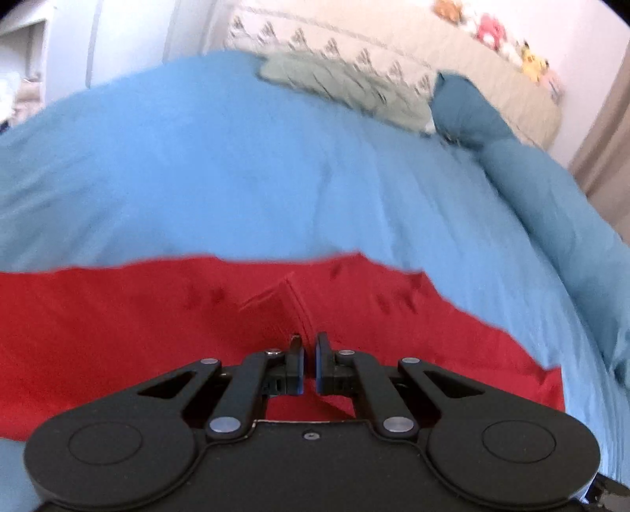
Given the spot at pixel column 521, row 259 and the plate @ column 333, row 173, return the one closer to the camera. No plate in view, so I can't say.
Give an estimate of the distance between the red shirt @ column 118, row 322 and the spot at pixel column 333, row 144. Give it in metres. 0.494 m
